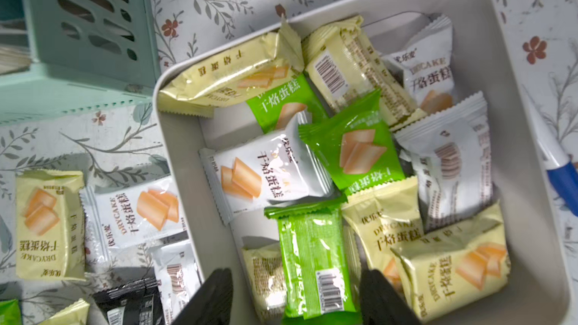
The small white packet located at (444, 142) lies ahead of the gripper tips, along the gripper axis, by 7 centimeters.
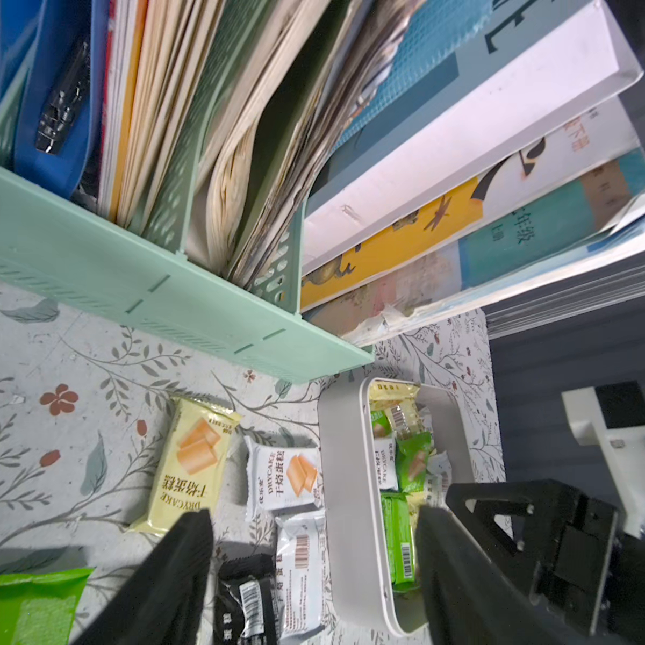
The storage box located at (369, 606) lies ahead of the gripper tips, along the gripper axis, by 9 centimeters.
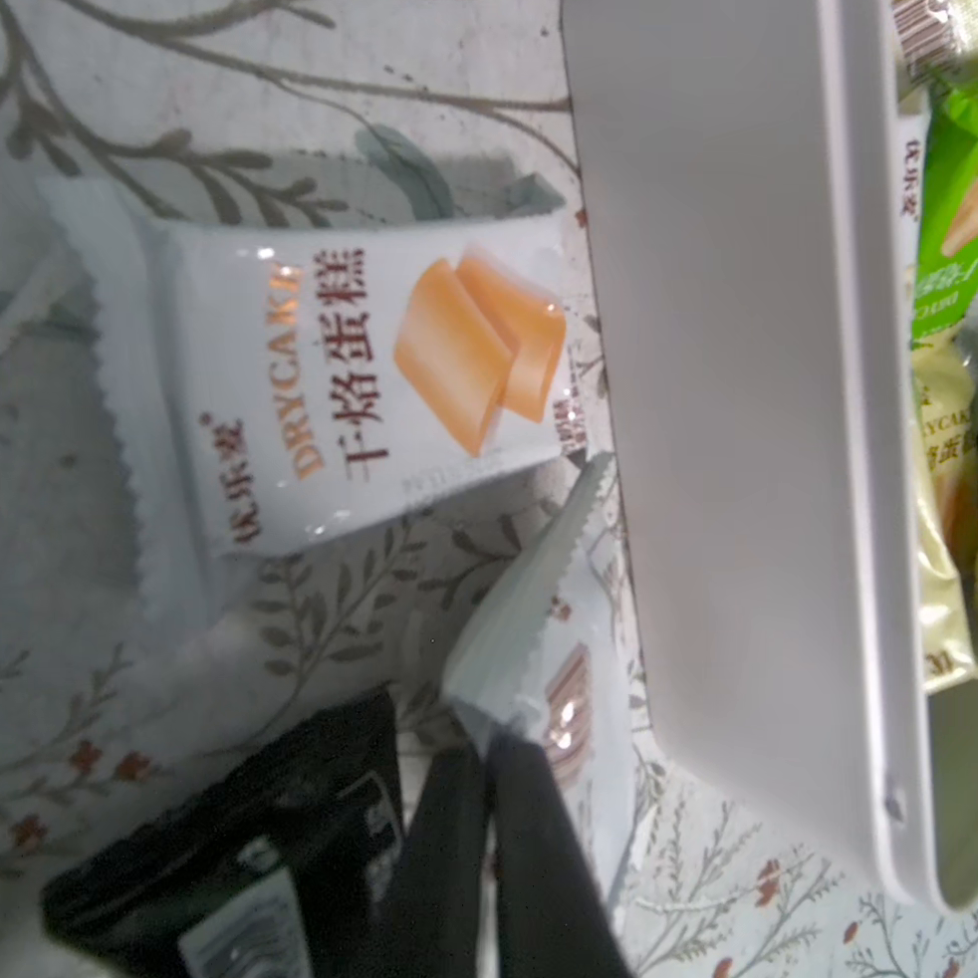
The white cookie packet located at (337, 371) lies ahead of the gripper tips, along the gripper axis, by 2 centimeters.
